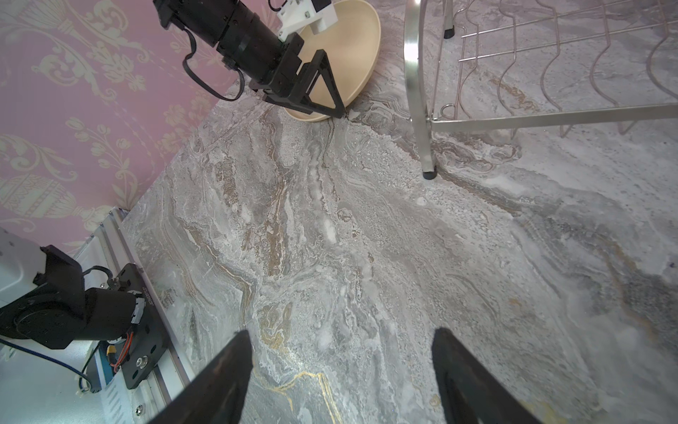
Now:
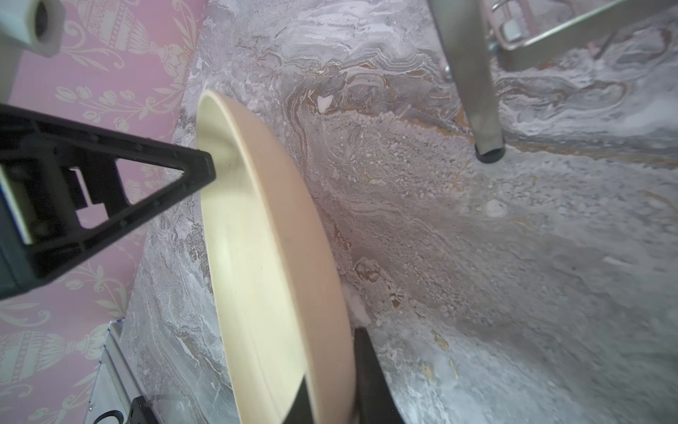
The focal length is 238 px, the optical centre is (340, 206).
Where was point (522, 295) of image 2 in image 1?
[417, 243]
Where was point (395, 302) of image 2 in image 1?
[354, 235]
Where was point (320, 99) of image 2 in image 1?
[351, 111]
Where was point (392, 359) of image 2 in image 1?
[341, 263]
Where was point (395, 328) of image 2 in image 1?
[348, 248]
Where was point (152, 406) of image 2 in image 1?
[143, 272]
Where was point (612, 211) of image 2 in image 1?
[466, 215]
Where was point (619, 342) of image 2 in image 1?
[446, 269]
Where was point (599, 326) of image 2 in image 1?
[442, 261]
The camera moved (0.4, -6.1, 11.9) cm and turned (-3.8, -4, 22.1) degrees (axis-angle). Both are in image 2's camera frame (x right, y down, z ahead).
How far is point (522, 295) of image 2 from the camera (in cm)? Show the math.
In image 1: (417, 243)
Lens distortion: small
Corrected for the turn = (417, 243) rotated by (3.8, 4, -22.1) degrees = (441, 193)
Disparity in y = 193 - 295 = -102 px
Pixels from centre = 193 - 206 = -13 px
Depth = (focal length * move down - pixels from centre * move ahead) / disparity = (238 * (-6.1) - (-13) * 11.9) / (-102) = (-1451.8 - (-154.7)) / (-102) = -1297.1 / (-102) = 12.7 cm
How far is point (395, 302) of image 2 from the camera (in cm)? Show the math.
In image 1: (354, 235)
Lens distortion: small
Corrected for the turn = (354, 235) rotated by (3.8, 4, -22.1) degrees = (377, 209)
Disparity in y = 209 - 302 = -93 px
Pixels from centre = 209 - 206 = 3 px
Depth = (focal length * move down - pixels from centre * move ahead) / disparity = (238 * (-6.1) - 3 * 11.9) / (-93) = (-1451.8 - 35.7) / (-93) = -1487.5 / (-93) = 16.0 cm
